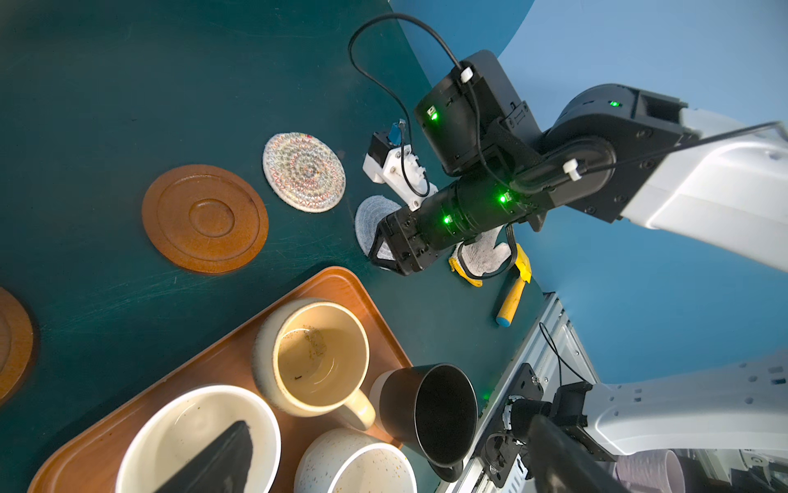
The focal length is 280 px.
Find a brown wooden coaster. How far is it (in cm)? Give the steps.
Position in the image: (203, 211)
Endpoints: (194, 270), (215, 167)
Apparent size = sqrt((215 - 194)**2 + (270 - 167)**2) = 105 px
Real size ~ 10.5 cm
Depth = focal length * real size / apparent size = 280 * 10.5 / 105 = 28.0 cm
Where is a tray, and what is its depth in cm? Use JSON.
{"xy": [80, 468], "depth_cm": 20.2}
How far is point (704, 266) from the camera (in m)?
0.47
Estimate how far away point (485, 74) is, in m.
0.20
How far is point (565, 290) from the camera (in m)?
0.64
